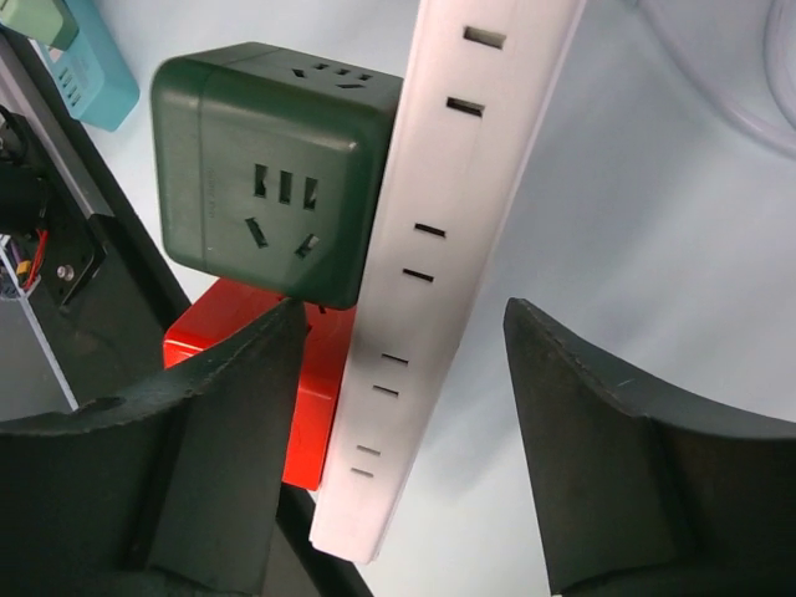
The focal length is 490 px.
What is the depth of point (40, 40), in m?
0.404
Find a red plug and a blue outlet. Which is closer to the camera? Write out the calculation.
Red plug: at (230, 305), depth: about 18.8 cm
Blue outlet: at (97, 87), depth: about 40.2 cm
Depths: 18.8 < 40.2
Answer: red plug
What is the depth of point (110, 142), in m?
0.440
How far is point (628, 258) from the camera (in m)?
0.254
